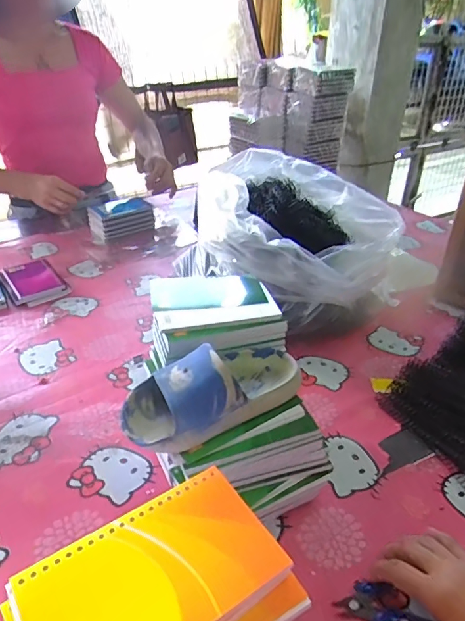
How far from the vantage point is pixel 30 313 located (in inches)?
31.71

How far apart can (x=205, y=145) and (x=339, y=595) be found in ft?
6.833

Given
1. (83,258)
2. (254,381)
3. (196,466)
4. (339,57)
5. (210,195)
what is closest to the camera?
(196,466)

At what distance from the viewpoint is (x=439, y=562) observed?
0.384m

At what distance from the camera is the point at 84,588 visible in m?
0.244

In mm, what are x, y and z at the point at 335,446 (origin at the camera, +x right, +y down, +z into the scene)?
(125, 164, 560)

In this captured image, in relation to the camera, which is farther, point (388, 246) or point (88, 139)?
point (88, 139)

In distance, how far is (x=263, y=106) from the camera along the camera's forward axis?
1.295m

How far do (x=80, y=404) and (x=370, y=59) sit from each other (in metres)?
2.227

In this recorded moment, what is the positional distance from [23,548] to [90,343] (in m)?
0.337

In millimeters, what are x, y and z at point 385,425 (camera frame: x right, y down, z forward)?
(195, 146, 588)

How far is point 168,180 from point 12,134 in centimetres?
43.7

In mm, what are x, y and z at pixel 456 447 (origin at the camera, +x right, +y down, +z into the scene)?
(260, 159, 537)

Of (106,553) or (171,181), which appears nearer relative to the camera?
(106,553)

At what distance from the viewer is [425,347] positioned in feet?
2.385

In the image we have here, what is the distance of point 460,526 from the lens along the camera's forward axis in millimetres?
474

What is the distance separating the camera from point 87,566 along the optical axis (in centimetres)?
25.3

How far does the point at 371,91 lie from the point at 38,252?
1.931 m

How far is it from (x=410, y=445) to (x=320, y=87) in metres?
0.929

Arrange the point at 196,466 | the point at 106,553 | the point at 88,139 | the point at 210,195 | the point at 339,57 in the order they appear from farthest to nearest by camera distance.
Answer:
the point at 339,57, the point at 88,139, the point at 210,195, the point at 196,466, the point at 106,553

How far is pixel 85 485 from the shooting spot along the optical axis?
511 mm

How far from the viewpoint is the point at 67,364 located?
693 millimetres

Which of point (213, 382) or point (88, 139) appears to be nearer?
point (213, 382)
